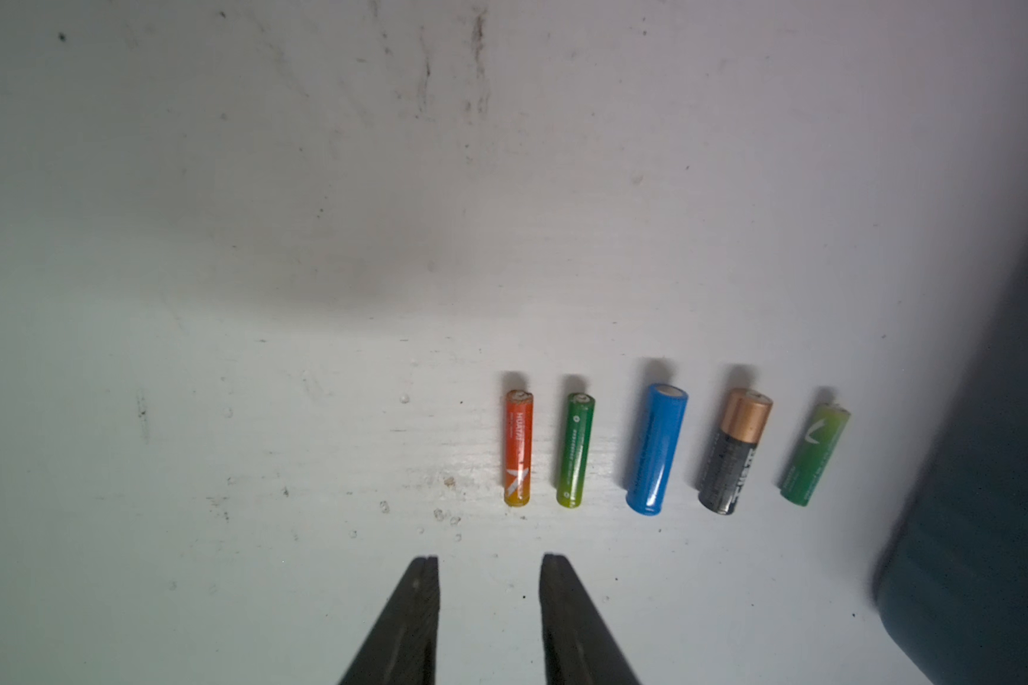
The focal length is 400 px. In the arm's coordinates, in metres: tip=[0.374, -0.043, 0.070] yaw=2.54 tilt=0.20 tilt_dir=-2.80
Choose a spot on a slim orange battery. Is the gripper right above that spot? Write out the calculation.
Slim orange battery: at (517, 448)
Where the gripper would land: (476, 439)
Offset right in the image ≈ 0.014 m
Offset up in the image ≈ 0.000 m
Image right, in the arm's axes = (cos(yaw), sin(yaw)) = (cos(2.54), sin(2.54)) = (-0.824, 0.566)
Image up, in the arm's axes = (-sin(yaw), cos(yaw)) = (-0.566, -0.824)
Move = offset right * image right + offset up * image up = 0.014 * (-0.824, 0.566) + 0.000 * (-0.566, -0.824) = (-0.012, 0.008) m
New position = tip + move = (0.374, -0.043) + (-0.012, 0.008) = (0.362, -0.035) m
Distance to move = sqrt((-0.012)^2 + 0.008^2) = 0.014 m
Lined up (within 0.02 m)? 0.014 < 0.02, so yes
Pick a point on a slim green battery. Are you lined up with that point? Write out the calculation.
Slim green battery: at (574, 451)
Where the gripper would land: (476, 439)
Offset right in the image ≈ 0.036 m
Offset up in the image ≈ -0.002 m
Image right, in the arm's axes = (cos(yaw), sin(yaw)) = (cos(2.54), sin(2.54)) = (-0.824, 0.566)
Image up, in the arm's axes = (-sin(yaw), cos(yaw)) = (-0.566, -0.824)
Move = offset right * image right + offset up * image up = 0.036 * (-0.824, 0.566) + (-0.002) * (-0.566, -0.824) = (-0.029, 0.022) m
New position = tip + move = (0.374, -0.043) + (-0.029, 0.022) = (0.345, -0.021) m
Distance to move = sqrt((-0.029)^2 + 0.022^2) = 0.036 m
Lined up (within 0.02 m)? 0.036 >= 0.02, so no
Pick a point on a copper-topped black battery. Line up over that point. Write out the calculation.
Copper-topped black battery: at (733, 457)
Where the gripper would land: (476, 439)
Offset right in the image ≈ 0.100 m
Offset up in the image ≈ -0.008 m
Image right, in the arm's axes = (cos(yaw), sin(yaw)) = (cos(2.54), sin(2.54)) = (-0.824, 0.566)
Image up, in the arm's axes = (-sin(yaw), cos(yaw)) = (-0.566, -0.824)
Move = offset right * image right + offset up * image up = 0.100 * (-0.824, 0.566) + (-0.008) * (-0.566, -0.824) = (-0.078, 0.063) m
New position = tip + move = (0.374, -0.043) + (-0.078, 0.063) = (0.296, 0.020) m
Distance to move = sqrt((-0.078)^2 + 0.063^2) = 0.100 m
Lined up to begin with (within 0.02 m)? 0.100 >= 0.02, so no
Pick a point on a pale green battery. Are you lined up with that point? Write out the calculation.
Pale green battery: at (814, 455)
Where the gripper would land: (476, 439)
Offset right in the image ≈ 0.140 m
Offset up in the image ≈ -0.013 m
Image right, in the arm's axes = (cos(yaw), sin(yaw)) = (cos(2.54), sin(2.54)) = (-0.824, 0.566)
Image up, in the arm's axes = (-sin(yaw), cos(yaw)) = (-0.566, -0.824)
Move = offset right * image right + offset up * image up = 0.140 * (-0.824, 0.566) + (-0.013) * (-0.566, -0.824) = (-0.108, 0.090) m
New position = tip + move = (0.374, -0.043) + (-0.108, 0.090) = (0.266, 0.047) m
Distance to move = sqrt((-0.108)^2 + 0.090^2) = 0.141 m
Lined up (within 0.02 m)? 0.141 >= 0.02, so no
